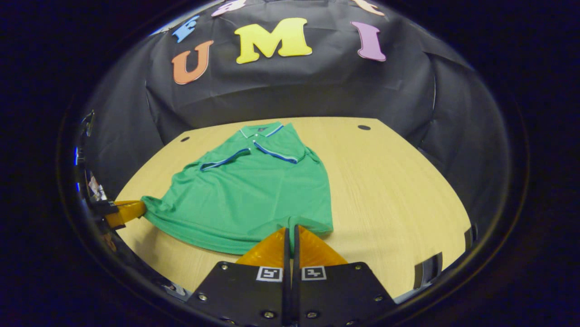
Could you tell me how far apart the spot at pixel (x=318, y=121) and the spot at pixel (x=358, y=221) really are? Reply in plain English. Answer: Straight-line distance, the spot at pixel (x=318, y=121) to the spot at pixel (x=358, y=221): 50.7 centimetres.
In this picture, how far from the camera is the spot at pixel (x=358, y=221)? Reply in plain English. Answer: The estimated depth of the spot at pixel (x=358, y=221) from the camera is 20.8 centimetres.
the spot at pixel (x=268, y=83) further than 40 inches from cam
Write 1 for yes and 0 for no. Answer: 0
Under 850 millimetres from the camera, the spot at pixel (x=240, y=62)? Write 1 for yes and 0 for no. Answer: 1
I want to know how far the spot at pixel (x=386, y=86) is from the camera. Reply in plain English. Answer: The spot at pixel (x=386, y=86) is at a depth of 49.7 centimetres.
